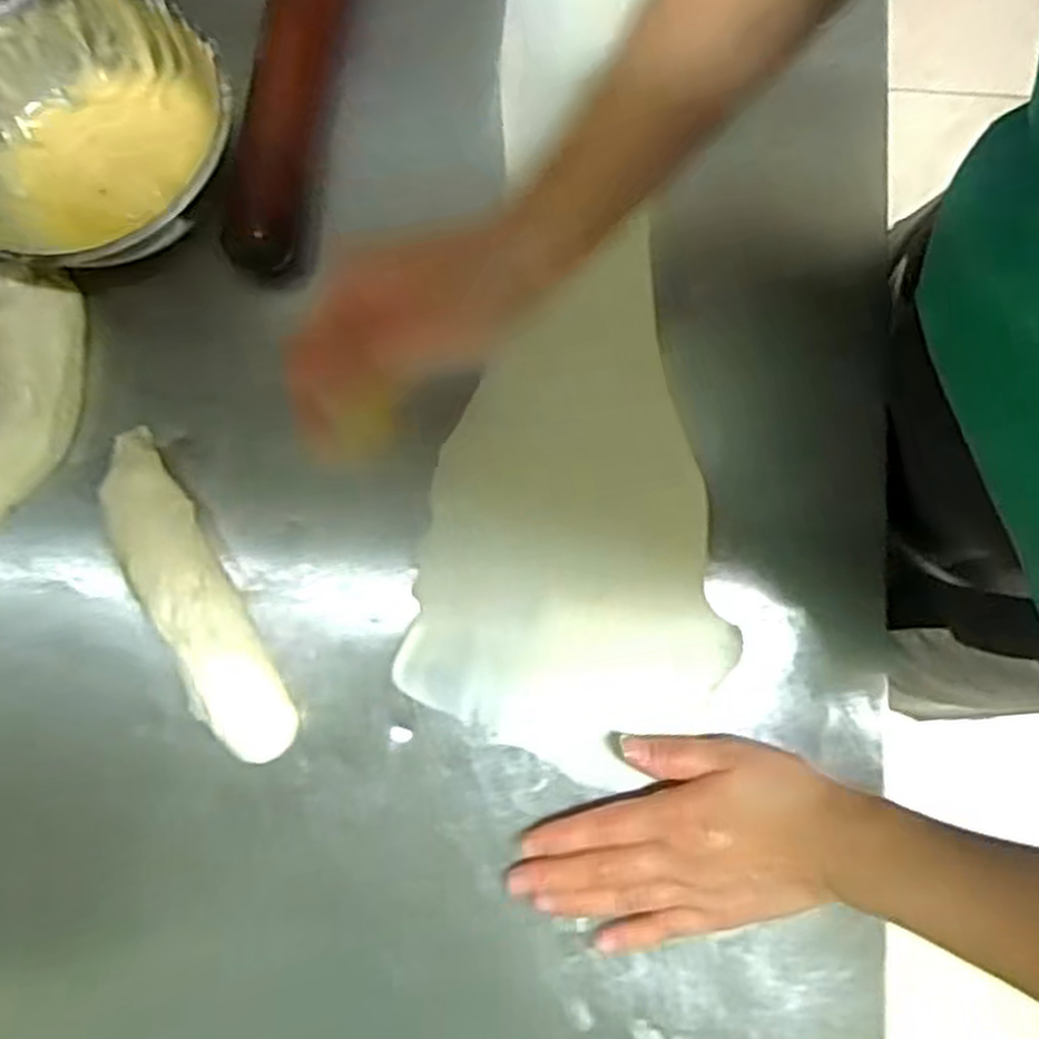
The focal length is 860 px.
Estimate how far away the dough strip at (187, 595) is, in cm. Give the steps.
Edge pixels: (113, 442), (275, 759)
Real size: about 19.2 cm
Apparent size = sqrt((275 - 113)^2 + (759 - 442)^2) = 356 px
Depth = focal length * real size / apparent size = 860 * 19.2 / 356 = 46.4 cm
